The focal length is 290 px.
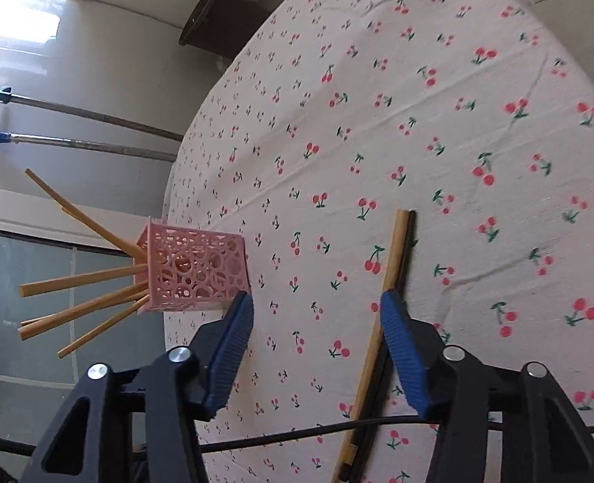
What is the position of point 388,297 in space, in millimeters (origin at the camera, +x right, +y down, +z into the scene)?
(35, 22, 108)

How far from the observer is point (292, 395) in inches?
8.76

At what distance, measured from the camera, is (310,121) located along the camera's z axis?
0.233 meters

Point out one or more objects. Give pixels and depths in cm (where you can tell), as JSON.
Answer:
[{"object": "black cable", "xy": [323, 430]}, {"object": "dark bin", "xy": [218, 24], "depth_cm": 66.6}, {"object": "wooden chopstick", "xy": [392, 263], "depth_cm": 16.4}, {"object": "pink holder", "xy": [194, 272], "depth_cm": 25.1}]

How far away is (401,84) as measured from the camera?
0.561ft

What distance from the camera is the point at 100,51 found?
2.088ft

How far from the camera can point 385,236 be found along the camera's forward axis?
0.175 meters

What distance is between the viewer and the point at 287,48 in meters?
0.276

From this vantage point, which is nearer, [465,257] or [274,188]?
[465,257]

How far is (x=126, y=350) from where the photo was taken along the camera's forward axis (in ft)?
1.509

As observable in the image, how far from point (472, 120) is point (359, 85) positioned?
0.311 ft

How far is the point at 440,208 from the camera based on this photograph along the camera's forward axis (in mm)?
148

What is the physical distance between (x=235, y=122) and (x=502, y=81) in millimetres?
296

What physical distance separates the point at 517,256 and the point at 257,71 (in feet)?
1.123

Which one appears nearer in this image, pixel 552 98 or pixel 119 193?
pixel 552 98

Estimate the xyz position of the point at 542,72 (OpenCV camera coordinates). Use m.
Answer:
(0.133, -0.091, 0.098)

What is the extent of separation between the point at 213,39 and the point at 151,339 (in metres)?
0.828

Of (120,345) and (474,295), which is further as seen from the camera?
(120,345)
